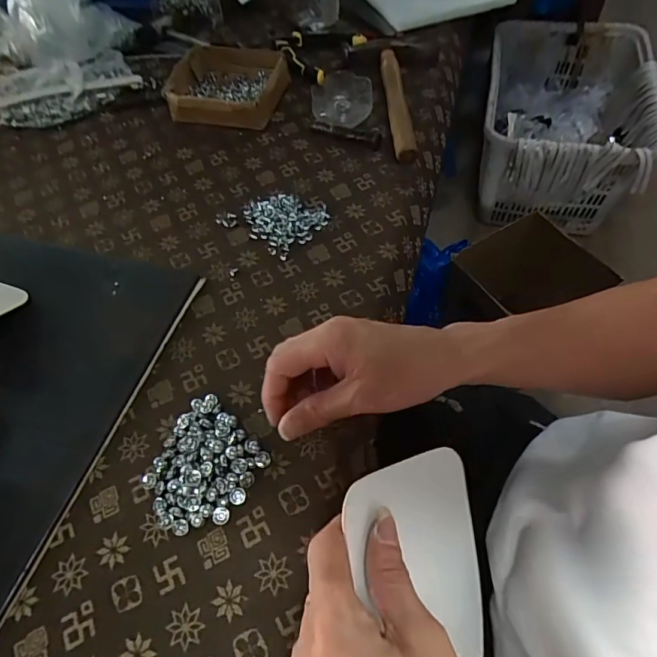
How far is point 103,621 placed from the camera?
0.30 meters

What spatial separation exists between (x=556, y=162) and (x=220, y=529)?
3.940ft

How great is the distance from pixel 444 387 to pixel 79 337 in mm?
325

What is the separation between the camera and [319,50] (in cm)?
65.4

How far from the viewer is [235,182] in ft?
1.72

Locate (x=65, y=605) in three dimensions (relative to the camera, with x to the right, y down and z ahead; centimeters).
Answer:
(-17.9, 18.9, 30.5)

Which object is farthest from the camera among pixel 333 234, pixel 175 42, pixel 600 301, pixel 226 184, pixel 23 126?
pixel 175 42

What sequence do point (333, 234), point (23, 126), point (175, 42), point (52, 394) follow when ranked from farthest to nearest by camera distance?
point (175, 42) > point (23, 126) > point (333, 234) > point (52, 394)

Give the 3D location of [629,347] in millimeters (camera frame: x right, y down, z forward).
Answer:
(218, 14, 325)

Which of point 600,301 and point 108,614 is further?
point 600,301

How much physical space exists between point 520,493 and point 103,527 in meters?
0.32

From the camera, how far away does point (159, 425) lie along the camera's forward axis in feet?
1.22

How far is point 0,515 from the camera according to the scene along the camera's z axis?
33.3 centimetres

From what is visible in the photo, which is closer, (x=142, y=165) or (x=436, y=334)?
(x=436, y=334)

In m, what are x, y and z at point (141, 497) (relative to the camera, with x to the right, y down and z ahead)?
(-0.143, 0.129, 0.342)

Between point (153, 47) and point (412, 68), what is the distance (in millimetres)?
385

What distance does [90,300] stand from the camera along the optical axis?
17.04 inches

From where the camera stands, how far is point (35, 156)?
56.0 centimetres

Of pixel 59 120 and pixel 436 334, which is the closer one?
pixel 436 334

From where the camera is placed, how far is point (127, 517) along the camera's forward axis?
0.34m

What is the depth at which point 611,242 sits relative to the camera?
1.68 meters

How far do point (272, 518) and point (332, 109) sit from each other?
47.7 centimetres

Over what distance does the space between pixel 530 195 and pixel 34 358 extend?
1.27 metres
